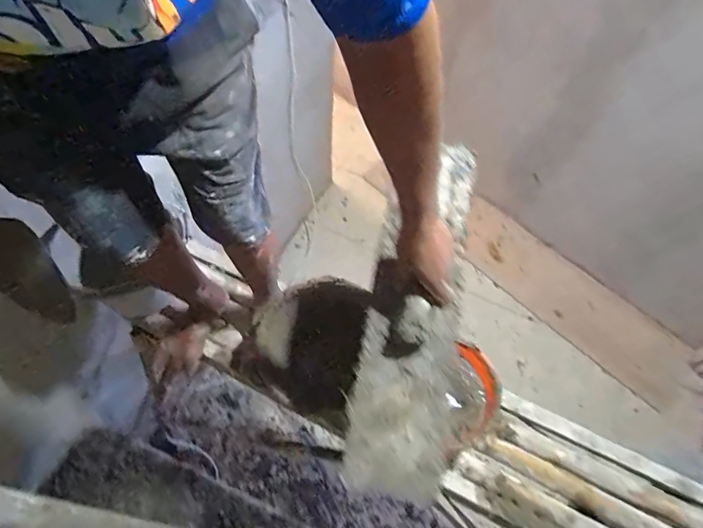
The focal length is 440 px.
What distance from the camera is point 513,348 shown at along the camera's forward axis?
2.62m

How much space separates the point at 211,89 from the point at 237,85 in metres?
0.04

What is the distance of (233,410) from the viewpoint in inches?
91.21

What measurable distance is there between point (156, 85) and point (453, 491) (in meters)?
0.96

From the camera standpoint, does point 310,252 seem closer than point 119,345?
No

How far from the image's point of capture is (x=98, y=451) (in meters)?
1.57

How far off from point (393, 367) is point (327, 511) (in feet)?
5.82

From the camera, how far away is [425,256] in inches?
23.26

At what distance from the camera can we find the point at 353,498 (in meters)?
2.16

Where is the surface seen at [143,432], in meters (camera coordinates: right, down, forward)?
(-0.804, 0.650, 1.685)

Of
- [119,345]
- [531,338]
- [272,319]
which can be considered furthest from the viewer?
[531,338]

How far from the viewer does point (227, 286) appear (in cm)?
121.2

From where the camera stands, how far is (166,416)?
1751 mm

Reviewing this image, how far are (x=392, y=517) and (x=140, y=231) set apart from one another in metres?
1.98

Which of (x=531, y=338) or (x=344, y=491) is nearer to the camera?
(x=344, y=491)

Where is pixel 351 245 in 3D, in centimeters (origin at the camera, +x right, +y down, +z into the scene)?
(-0.2, -12.1, 290.1)

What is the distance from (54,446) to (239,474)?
948 millimetres

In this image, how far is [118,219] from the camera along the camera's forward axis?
658mm

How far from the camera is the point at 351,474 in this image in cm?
220.1

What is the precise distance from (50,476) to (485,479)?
137.4 cm

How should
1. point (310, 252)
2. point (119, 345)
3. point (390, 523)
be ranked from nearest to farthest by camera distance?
point (119, 345)
point (390, 523)
point (310, 252)

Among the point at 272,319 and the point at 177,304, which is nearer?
the point at 272,319

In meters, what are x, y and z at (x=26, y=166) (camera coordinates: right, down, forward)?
(-0.416, -0.124, 0.558)
